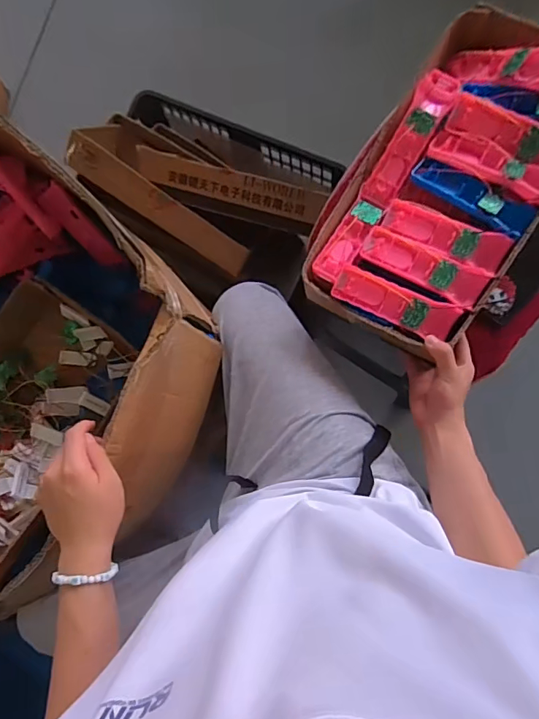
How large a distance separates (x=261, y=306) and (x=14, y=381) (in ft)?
1.321

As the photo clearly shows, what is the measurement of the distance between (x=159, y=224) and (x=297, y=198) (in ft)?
0.943

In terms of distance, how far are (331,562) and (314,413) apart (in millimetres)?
312

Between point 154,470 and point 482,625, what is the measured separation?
434 mm

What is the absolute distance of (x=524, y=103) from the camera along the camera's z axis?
25.45 inches

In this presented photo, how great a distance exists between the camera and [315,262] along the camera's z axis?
0.641 metres

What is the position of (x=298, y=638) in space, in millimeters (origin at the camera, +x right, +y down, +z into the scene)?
(17, 157, 236)

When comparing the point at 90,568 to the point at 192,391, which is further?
the point at 192,391

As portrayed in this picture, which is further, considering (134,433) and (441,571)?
(134,433)

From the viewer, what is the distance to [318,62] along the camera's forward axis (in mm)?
2220

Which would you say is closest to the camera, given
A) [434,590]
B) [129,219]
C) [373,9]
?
[434,590]

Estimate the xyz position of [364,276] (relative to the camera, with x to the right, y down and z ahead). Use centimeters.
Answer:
(11.8, -9.8, 59.7)

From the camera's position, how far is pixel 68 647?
0.375 meters

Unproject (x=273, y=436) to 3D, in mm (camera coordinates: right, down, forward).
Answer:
(5, 111, 629)

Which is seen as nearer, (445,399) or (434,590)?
(434,590)

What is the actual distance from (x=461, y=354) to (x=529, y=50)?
1.271 ft

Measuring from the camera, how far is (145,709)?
22.5 centimetres

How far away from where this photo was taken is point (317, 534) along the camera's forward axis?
0.348 metres

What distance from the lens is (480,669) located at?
0.193 m

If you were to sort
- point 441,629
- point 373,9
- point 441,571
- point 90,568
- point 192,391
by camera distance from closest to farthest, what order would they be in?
point 441,629
point 441,571
point 90,568
point 192,391
point 373,9

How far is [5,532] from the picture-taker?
0.637 meters

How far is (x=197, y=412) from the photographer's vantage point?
0.672 m

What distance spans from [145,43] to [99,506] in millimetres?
1852
